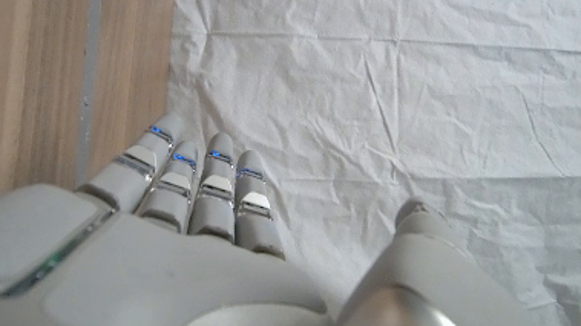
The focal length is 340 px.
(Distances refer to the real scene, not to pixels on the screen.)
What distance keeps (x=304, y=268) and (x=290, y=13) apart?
359 millimetres

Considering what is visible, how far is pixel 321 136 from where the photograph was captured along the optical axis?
521 millimetres

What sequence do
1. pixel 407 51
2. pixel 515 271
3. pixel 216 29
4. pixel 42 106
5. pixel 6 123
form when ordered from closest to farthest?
pixel 6 123 → pixel 42 106 → pixel 216 29 → pixel 407 51 → pixel 515 271

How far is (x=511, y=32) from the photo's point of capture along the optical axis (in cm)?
57.6

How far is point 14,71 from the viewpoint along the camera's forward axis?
155mm

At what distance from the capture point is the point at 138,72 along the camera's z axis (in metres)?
0.35

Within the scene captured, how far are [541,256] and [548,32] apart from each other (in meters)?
0.35

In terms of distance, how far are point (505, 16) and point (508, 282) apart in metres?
0.40

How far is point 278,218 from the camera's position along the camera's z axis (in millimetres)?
506

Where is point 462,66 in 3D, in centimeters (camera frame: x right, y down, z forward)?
(27.4, -14.5, 56.3)

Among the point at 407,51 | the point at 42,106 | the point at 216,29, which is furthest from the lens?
the point at 407,51

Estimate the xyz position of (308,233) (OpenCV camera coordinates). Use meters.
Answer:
(0.026, 0.097, 0.517)

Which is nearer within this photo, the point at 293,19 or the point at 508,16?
the point at 293,19

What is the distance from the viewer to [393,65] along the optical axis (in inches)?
21.35

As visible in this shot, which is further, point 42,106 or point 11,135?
point 42,106

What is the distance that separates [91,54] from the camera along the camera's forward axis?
9.26 inches

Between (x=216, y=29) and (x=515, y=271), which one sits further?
(x=515, y=271)

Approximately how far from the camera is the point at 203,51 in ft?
1.63

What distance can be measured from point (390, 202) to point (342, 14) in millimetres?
281

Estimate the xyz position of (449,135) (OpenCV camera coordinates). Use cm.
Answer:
(25.2, -4.2, 55.9)

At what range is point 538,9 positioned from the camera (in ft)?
1.92

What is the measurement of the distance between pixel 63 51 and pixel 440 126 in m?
0.52

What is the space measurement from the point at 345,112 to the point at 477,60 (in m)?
0.23
